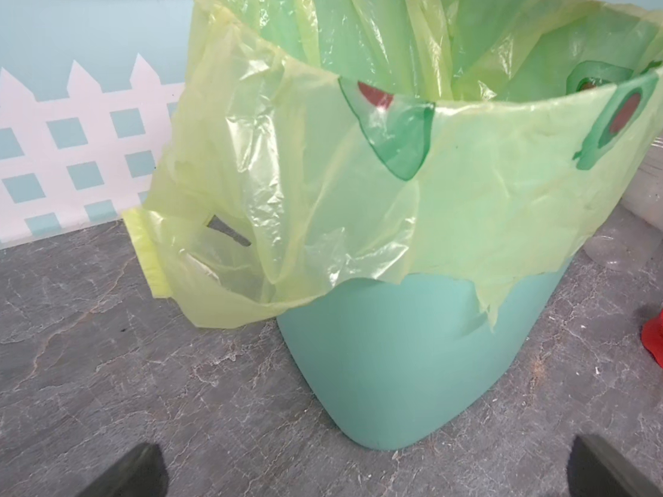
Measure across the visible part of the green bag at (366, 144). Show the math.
Physical span ~ 22.6 cm
Opposite edges: (165, 149), (652, 138)
Span in pixels = sqrt((652 - 165)**2 + (149 - 138)**2) = 487 px
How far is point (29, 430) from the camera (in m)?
0.298
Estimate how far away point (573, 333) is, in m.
0.391
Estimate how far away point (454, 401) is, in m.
0.271
